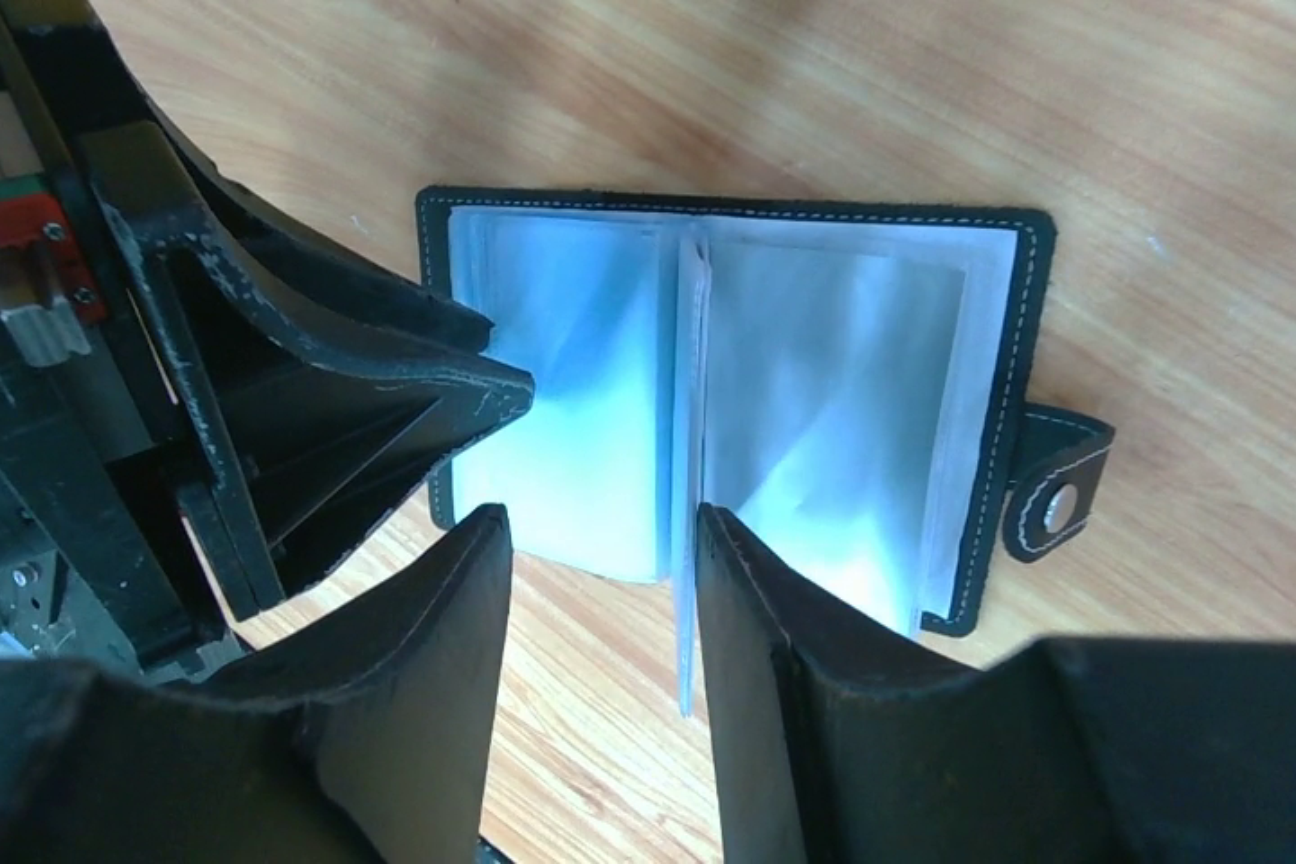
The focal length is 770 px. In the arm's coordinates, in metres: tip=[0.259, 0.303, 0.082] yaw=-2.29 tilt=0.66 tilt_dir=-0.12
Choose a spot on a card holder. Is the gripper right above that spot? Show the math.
Card holder: pixel (769, 346)
Spot straight below the gripper: (667, 430)
Offset right in the picture: about 0.024 m
Offset up in the picture: about 0.024 m
Picture right, in the arm's axes = (cos(yaw), sin(yaw)) = (cos(-2.29), sin(-2.29)) = (-0.659, -0.752)
Picture up, in the arm's axes = (-sin(yaw), cos(yaw)) = (0.752, -0.659)
Move = offset right * picture right + offset up * picture up = 0.024 * (-0.659, -0.752) + 0.024 * (0.752, -0.659) = (0.002, -0.034) m
Target = tip + move = (0.259, 0.303) + (0.002, -0.034) = (0.261, 0.269) m
Length of the move = sqrt(0.002^2 + (-0.034)^2) = 0.034 m
Lined up (within 0.02 m)? 0.034 >= 0.02, so no
